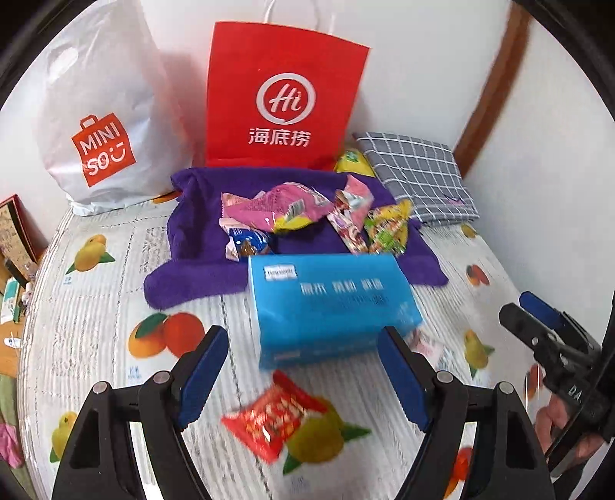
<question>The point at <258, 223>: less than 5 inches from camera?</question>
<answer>No</answer>
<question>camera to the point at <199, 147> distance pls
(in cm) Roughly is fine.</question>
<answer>Approximately 36 centimetres</answer>
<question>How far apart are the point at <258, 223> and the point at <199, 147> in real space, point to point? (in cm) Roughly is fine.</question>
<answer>Approximately 24 centimetres</answer>
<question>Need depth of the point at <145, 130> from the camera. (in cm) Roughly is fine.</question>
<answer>Approximately 21 centimetres</answer>
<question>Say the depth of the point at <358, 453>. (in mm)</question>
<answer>Approximately 156 millimetres</answer>
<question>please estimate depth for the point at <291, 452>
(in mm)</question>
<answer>Approximately 150 millimetres</answer>
